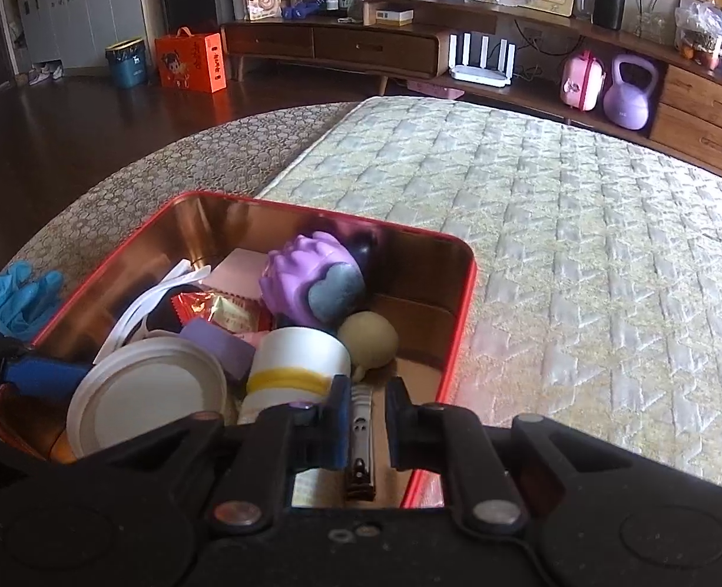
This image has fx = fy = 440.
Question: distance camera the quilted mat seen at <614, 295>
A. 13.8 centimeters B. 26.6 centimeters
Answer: B.

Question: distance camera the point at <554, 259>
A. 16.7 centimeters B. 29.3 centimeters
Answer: B.

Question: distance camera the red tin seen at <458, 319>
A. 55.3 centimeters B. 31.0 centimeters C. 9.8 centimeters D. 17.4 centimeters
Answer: D.

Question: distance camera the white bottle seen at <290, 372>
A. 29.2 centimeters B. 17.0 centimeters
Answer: B.

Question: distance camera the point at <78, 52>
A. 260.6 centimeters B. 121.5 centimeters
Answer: A.

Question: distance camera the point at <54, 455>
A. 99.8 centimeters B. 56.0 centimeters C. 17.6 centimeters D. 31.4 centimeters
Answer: C.

